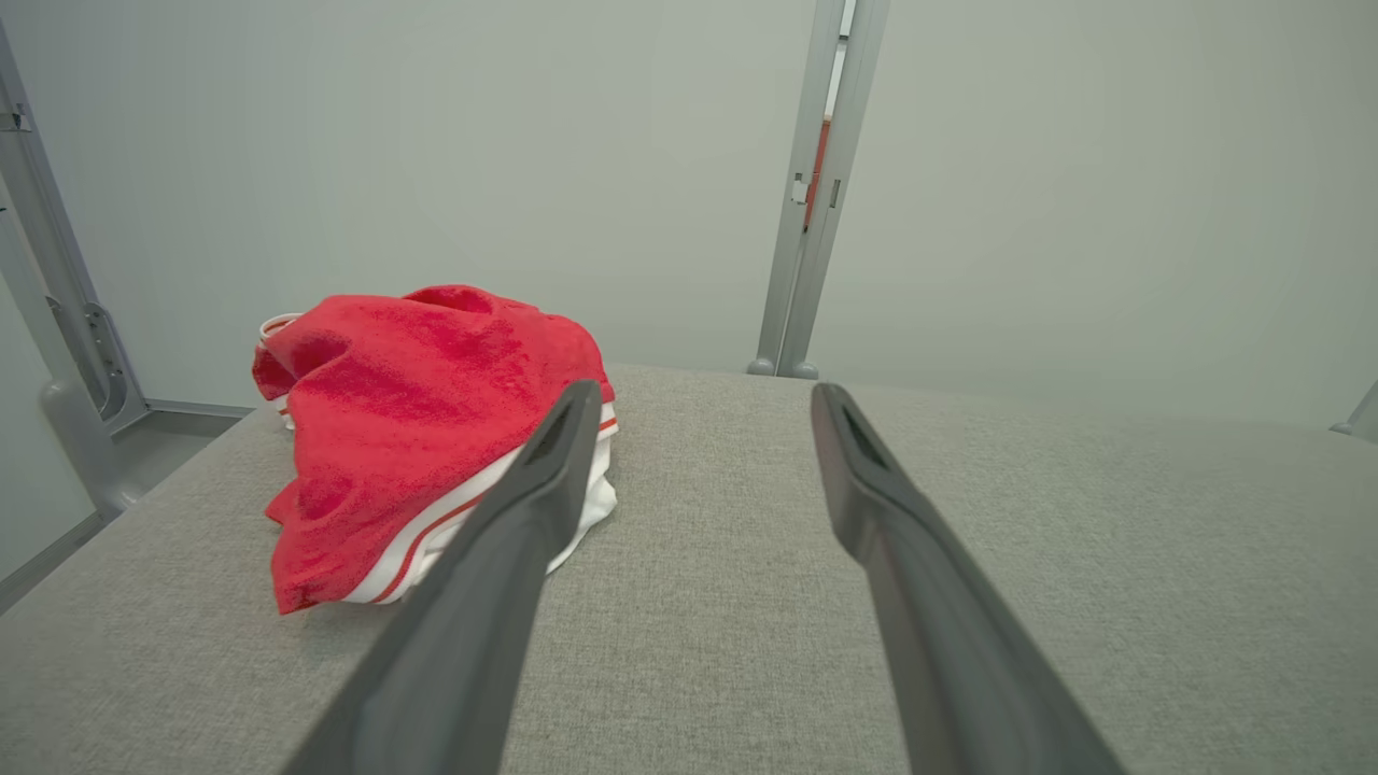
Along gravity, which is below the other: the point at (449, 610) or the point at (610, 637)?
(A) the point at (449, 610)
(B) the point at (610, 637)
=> B
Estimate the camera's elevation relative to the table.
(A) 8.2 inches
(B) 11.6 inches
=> A
